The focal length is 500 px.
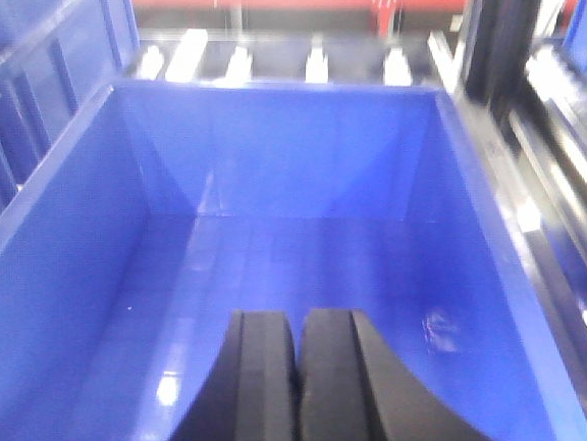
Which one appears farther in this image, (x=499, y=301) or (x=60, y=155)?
(x=60, y=155)

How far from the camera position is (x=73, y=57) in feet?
2.33

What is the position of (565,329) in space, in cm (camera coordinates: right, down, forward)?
(27.7, 11.1, 52.1)

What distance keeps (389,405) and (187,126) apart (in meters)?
0.48

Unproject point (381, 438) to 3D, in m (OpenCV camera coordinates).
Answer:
(0.015, 0.037, 0.088)

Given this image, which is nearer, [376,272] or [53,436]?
[53,436]

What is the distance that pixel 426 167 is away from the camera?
0.52 m

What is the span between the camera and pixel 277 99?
0.51 meters

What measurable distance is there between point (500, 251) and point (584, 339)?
0.811 ft

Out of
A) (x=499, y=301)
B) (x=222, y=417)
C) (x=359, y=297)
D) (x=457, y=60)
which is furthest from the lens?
(x=457, y=60)

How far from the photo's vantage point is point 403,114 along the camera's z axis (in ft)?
1.69

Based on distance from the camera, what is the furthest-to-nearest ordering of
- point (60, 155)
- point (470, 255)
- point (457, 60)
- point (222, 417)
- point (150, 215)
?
1. point (457, 60)
2. point (150, 215)
3. point (60, 155)
4. point (470, 255)
5. point (222, 417)

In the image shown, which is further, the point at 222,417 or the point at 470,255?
the point at 470,255

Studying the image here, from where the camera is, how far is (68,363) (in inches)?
16.54

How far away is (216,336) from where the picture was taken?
18.96 inches

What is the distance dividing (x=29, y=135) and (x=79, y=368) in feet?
1.00

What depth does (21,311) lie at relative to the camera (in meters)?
0.36

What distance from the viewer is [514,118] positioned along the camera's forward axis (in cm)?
81.4

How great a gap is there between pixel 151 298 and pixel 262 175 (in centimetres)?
17.8

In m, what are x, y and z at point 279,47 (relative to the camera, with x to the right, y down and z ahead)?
(-0.027, -0.334, 0.970)

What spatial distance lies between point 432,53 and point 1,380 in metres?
0.84

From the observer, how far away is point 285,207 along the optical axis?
1.970ft

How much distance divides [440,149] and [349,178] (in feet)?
0.42
